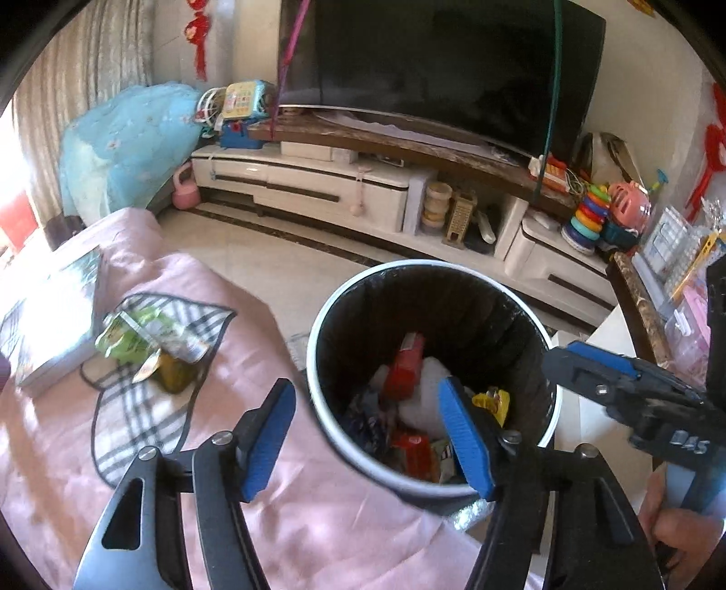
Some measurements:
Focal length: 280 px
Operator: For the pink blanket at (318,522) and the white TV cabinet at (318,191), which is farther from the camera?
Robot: The white TV cabinet.
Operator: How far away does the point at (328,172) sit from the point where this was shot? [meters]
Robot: 0.922 meters.
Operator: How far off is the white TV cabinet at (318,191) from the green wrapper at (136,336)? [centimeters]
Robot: 95.0 centimeters.
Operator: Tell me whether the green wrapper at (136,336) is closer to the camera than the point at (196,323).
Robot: Yes.
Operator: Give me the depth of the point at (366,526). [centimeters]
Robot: 13.0 centimeters.
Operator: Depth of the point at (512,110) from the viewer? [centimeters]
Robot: 69.4 centimeters.
